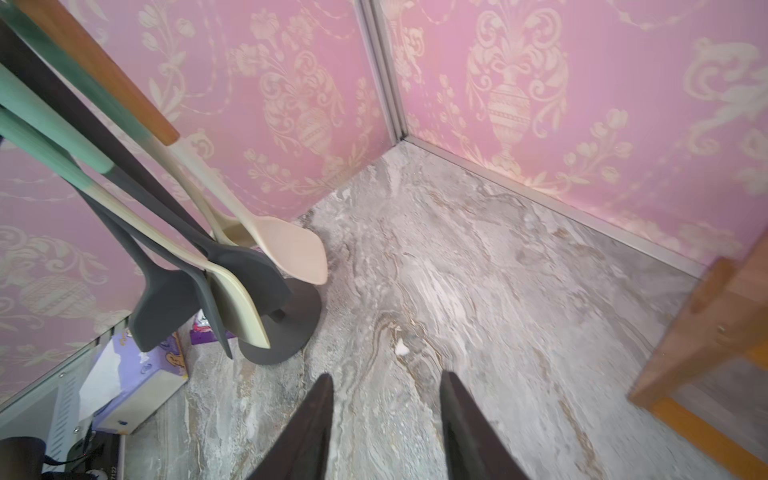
Q: What depth would a depth sensor at the camera report for the spatula at <300, 264>? Report lengths in centimetres. Roughly is fine.
A: Maybe 35 centimeters.
Q: left shift needed to align gripper with the spatula at <300, 264>? (yes/no)
A: Yes
